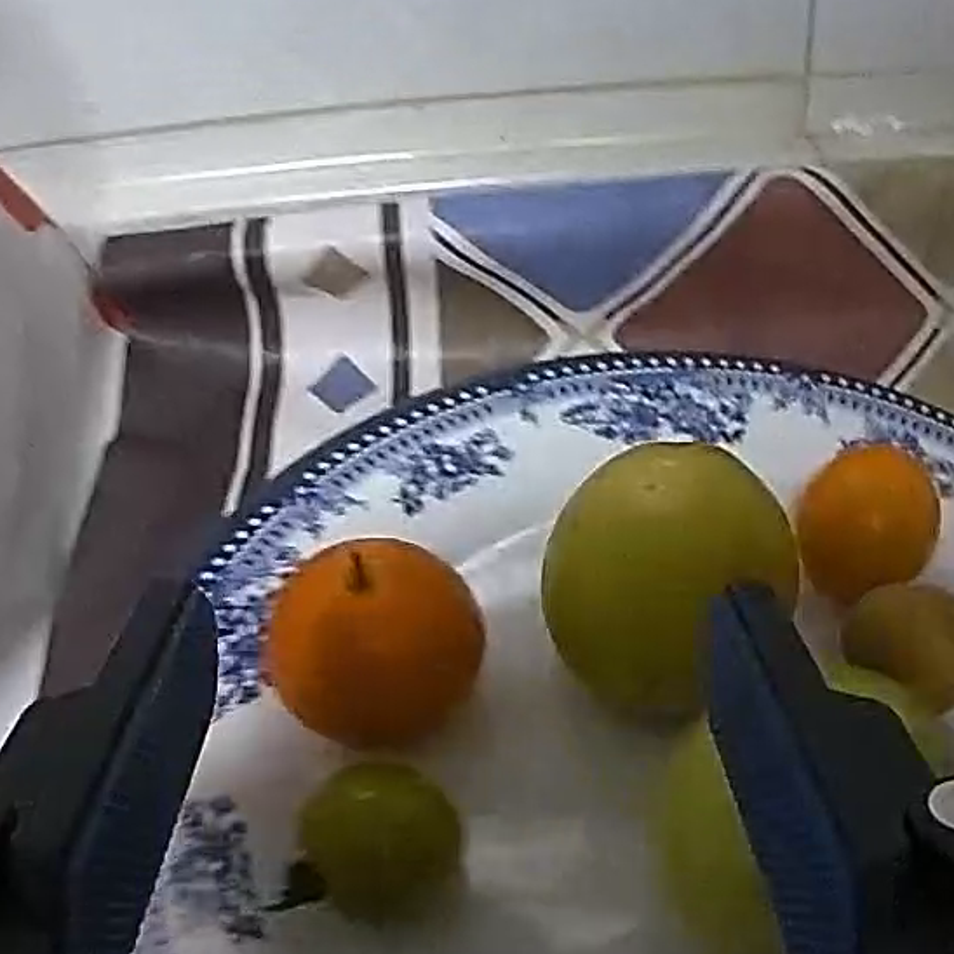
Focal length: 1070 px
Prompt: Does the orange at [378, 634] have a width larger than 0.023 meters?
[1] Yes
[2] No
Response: [1]

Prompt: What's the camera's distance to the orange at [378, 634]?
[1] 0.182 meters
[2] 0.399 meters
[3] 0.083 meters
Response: [1]

